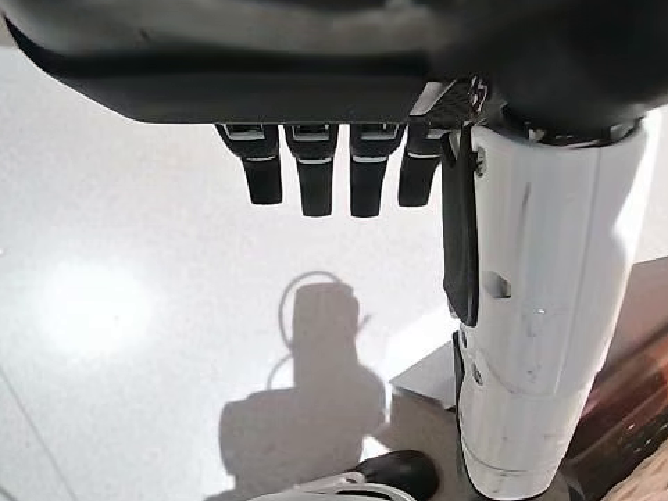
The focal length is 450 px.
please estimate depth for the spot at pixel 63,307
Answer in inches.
25.1 inches
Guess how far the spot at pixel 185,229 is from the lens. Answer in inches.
26.6 inches
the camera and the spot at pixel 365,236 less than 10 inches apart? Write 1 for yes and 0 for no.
0
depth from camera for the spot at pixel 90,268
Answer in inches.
25.8 inches
